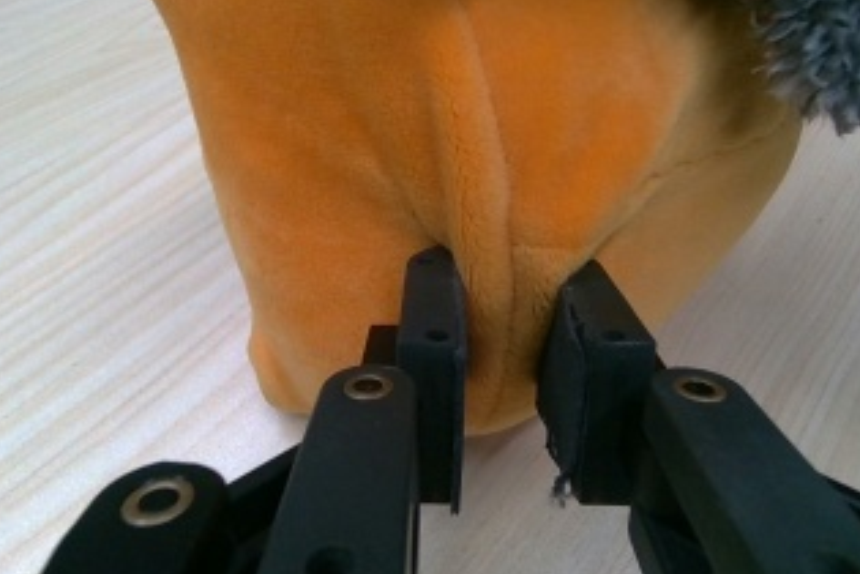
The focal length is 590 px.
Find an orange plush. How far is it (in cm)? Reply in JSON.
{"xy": [490, 97], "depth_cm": 8.9}
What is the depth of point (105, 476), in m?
0.136
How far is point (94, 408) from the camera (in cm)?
14.7
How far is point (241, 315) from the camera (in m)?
0.165
